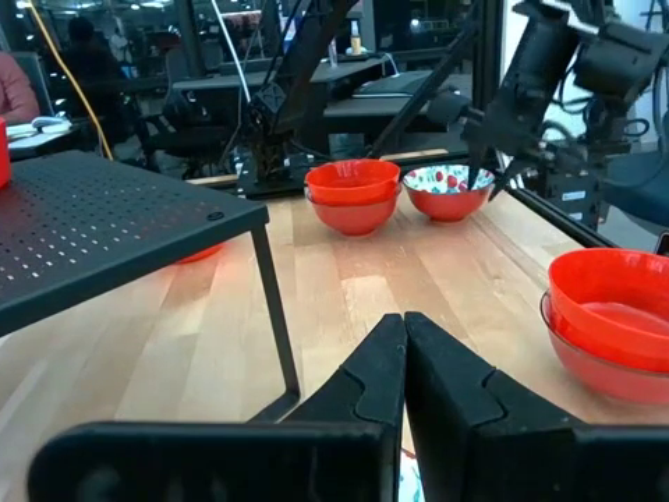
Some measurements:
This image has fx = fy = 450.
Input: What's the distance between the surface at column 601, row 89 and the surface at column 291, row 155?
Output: Roughly 48.0 centimetres
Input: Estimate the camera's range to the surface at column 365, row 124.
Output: Roughly 109.0 centimetres
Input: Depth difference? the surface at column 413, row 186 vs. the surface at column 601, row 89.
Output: Roughly 19.7 centimetres
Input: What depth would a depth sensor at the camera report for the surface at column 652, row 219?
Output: Roughly 144.4 centimetres
